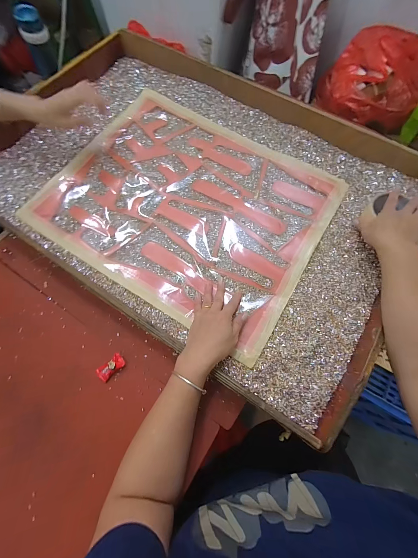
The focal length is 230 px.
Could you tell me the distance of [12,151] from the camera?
56.4cm

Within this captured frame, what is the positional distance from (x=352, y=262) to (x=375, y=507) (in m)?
0.37

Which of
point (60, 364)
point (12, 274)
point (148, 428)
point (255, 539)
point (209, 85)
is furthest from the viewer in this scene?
point (209, 85)

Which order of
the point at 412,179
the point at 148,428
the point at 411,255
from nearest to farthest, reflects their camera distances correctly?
the point at 148,428, the point at 411,255, the point at 412,179

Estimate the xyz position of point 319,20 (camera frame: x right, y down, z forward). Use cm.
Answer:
(29.5, -69.1, 62.9)

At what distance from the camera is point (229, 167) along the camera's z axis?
0.56 m

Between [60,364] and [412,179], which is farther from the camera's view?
[412,179]

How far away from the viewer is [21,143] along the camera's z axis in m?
0.57

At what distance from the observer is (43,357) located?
0.42 m

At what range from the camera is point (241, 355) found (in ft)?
1.35

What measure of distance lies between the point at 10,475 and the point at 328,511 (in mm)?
466

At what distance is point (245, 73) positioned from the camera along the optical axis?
0.72m

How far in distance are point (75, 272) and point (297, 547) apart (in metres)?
0.47

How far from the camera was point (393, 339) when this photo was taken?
1.142ft

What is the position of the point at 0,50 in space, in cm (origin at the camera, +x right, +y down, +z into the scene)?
(-107.4, -117.8, 121.3)

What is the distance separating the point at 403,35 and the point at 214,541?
1145 millimetres

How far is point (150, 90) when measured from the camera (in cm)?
63.3

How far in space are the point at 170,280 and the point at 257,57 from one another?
70.9 cm

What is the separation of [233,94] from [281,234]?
0.40 metres

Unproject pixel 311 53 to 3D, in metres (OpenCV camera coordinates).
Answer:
(0.292, -0.644, 0.671)

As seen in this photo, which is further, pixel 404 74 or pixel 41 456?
pixel 404 74

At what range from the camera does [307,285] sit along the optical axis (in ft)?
1.50

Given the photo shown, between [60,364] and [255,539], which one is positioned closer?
[255,539]
